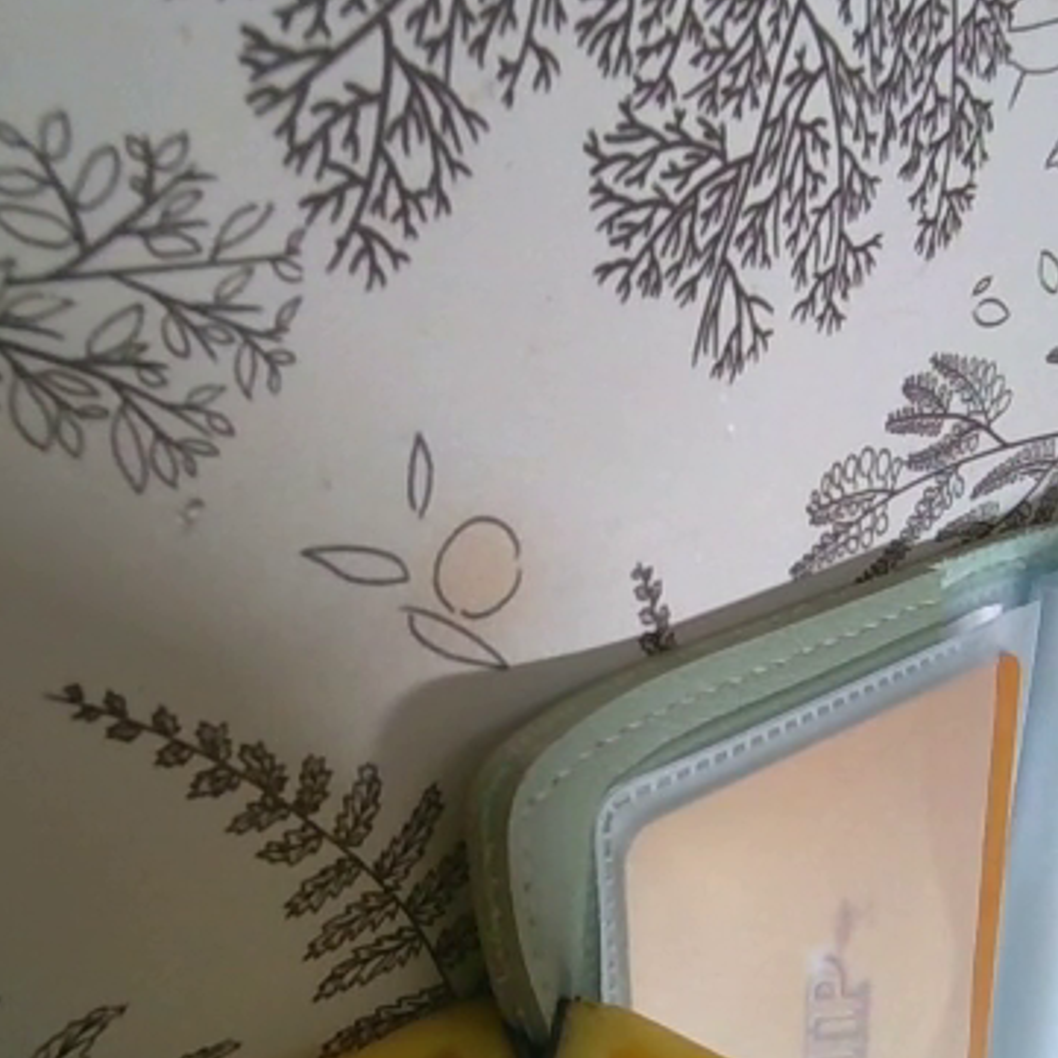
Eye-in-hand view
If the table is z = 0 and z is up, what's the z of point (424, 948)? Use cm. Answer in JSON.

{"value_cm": 0.0}

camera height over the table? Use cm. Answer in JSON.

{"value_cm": 5.9}

